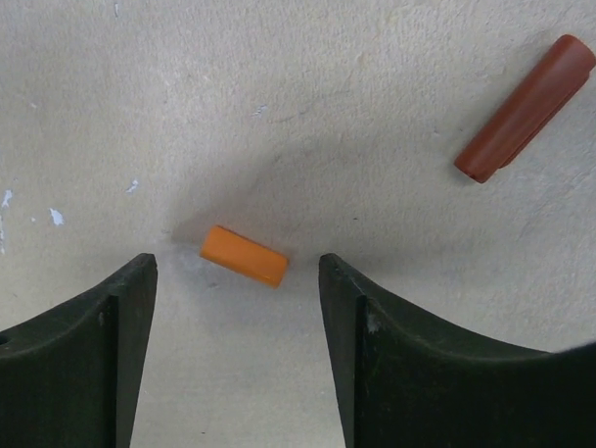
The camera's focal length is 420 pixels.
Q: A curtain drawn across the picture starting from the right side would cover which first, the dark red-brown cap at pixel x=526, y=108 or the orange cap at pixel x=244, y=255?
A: The dark red-brown cap.
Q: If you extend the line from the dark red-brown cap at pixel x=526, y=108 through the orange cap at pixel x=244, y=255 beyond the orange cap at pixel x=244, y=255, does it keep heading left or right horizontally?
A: Left.
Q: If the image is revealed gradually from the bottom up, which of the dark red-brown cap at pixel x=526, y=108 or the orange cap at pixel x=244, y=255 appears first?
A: The orange cap.
